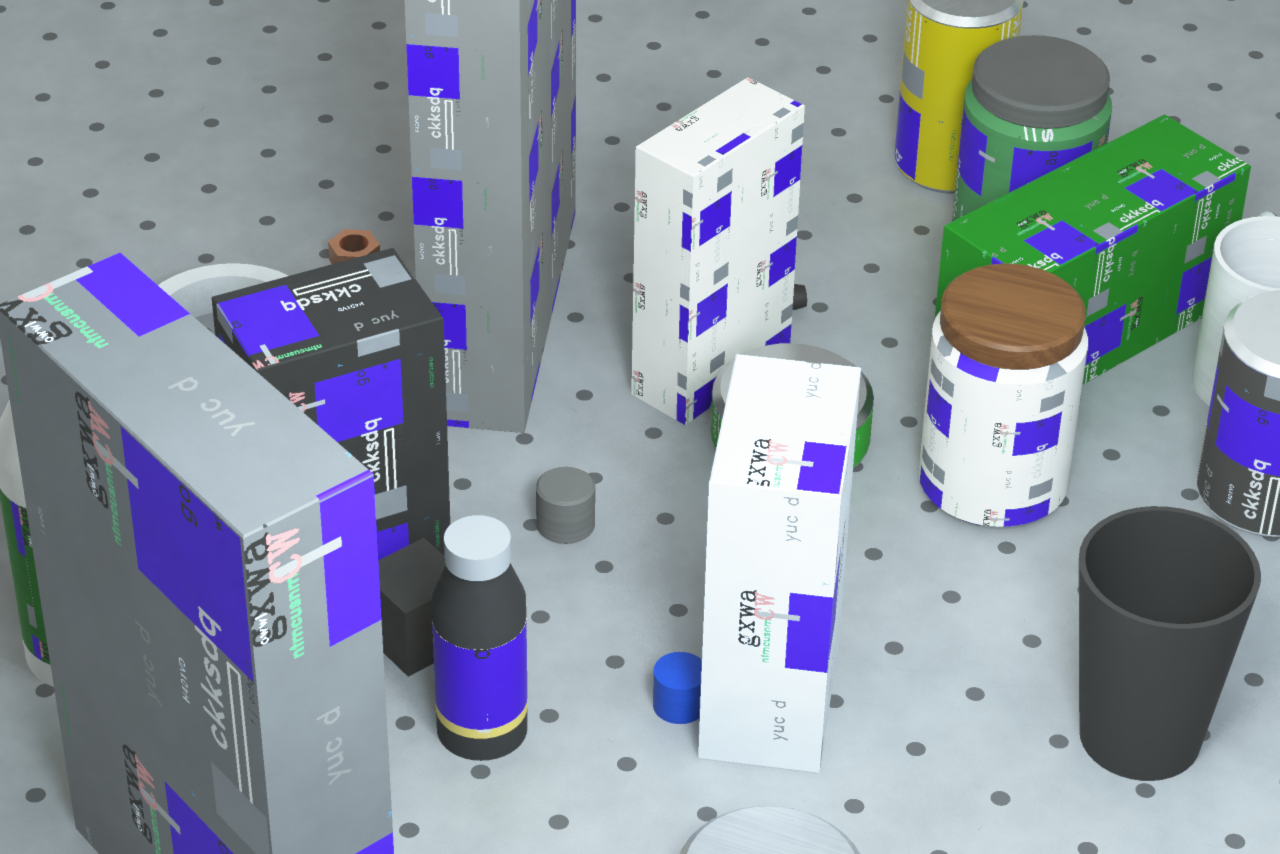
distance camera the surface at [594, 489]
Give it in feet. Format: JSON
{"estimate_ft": 5.0}
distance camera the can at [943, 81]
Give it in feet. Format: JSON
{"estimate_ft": 5.7}
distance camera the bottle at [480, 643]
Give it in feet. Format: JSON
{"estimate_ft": 4.5}
